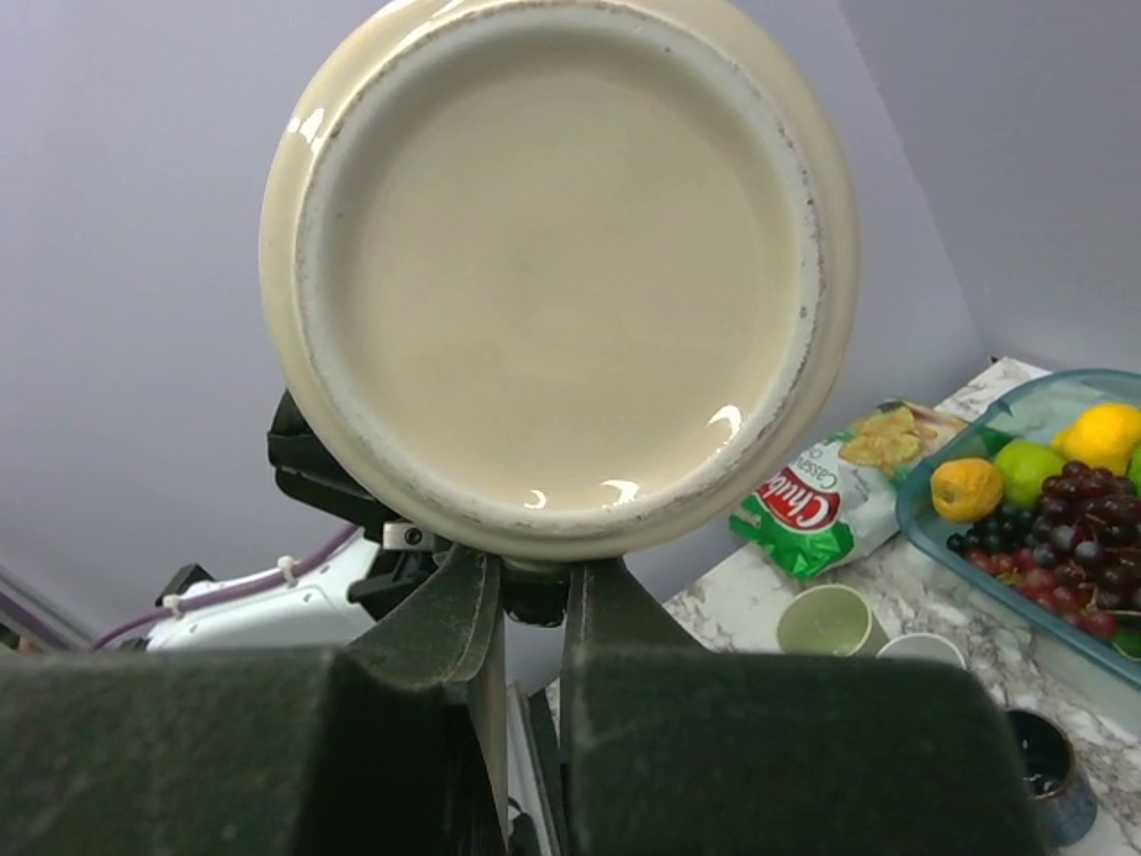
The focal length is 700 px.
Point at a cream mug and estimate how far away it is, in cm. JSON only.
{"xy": [560, 259], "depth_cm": 10.1}
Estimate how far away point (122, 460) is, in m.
0.70
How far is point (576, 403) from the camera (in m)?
0.10
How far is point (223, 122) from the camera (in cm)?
62.0
